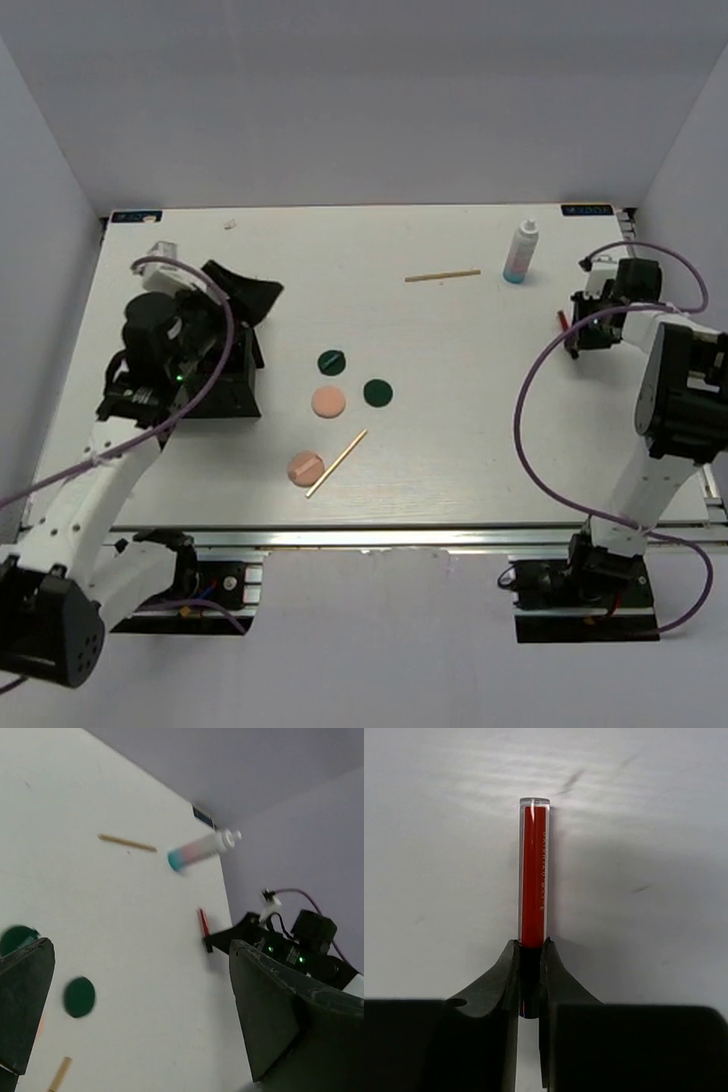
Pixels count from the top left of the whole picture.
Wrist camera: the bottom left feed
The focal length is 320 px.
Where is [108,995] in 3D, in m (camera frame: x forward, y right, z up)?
(0.455, -0.108, -0.125)

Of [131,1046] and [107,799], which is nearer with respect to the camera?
[131,1046]

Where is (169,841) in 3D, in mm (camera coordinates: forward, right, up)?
(702, -29, 153)

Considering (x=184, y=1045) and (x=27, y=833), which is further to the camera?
(x=184, y=1045)

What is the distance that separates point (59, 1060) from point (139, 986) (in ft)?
0.578

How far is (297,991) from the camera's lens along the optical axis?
0.088 metres

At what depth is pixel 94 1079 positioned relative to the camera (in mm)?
400

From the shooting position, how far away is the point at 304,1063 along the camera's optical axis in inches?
3.07

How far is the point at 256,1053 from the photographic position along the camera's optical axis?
0.112 meters

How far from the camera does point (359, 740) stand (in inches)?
28.17

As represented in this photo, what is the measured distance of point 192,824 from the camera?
82.1 centimetres

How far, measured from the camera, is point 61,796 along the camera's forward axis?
0.464 metres

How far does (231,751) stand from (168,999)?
0.526 meters

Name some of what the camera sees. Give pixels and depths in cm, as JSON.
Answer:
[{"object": "discs", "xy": [79, 996], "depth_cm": 40.5}]

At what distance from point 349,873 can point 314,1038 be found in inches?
32.13

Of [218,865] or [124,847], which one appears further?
[218,865]

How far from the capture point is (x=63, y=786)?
1.549 ft

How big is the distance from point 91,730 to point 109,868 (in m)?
0.261
